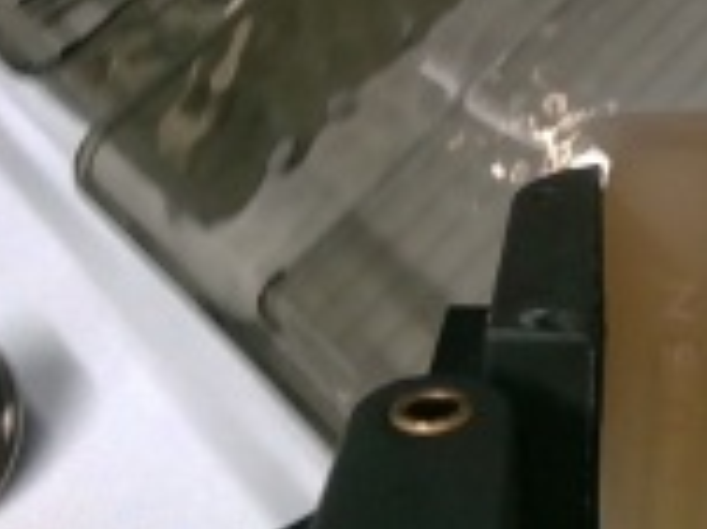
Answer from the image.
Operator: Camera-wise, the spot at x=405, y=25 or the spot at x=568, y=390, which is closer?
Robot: the spot at x=568, y=390
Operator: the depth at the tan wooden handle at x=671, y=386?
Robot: 8.2cm
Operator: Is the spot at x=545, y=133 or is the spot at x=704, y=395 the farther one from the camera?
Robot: the spot at x=545, y=133
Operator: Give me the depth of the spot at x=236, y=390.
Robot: 27.3cm
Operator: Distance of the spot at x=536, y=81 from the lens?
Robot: 27.8cm
